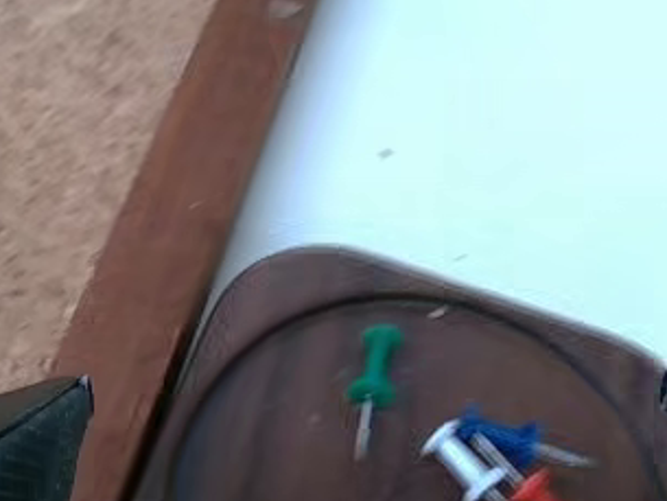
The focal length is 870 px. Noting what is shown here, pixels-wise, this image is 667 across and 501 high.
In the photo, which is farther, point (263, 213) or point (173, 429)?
point (263, 213)

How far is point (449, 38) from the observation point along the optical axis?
0.203 meters

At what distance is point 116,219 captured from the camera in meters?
0.152

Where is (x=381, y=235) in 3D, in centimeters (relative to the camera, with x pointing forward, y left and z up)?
(16.9, -0.9, 0.3)

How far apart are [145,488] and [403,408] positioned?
4.4 cm

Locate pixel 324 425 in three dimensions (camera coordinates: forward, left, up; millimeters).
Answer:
(139, 1, -29)

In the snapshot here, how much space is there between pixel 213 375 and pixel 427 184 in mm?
65

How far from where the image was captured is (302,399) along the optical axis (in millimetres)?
140

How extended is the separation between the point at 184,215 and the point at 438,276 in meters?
0.050

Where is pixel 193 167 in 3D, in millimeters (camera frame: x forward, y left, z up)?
(159, 26, 15)

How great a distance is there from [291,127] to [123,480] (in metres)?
0.084

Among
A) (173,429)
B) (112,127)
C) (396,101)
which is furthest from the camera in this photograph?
(396,101)

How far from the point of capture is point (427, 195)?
176 mm

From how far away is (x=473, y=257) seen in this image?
0.558 feet

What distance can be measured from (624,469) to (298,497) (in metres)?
0.055

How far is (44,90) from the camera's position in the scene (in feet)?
0.541

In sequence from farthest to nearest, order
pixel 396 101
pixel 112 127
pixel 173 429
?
1. pixel 396 101
2. pixel 112 127
3. pixel 173 429

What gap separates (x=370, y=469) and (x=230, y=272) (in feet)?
0.147

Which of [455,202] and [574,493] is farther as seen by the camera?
[455,202]

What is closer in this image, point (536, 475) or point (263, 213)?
point (536, 475)

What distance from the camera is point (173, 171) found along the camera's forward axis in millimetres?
158

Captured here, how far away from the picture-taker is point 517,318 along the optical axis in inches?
6.15

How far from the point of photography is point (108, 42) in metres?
0.174
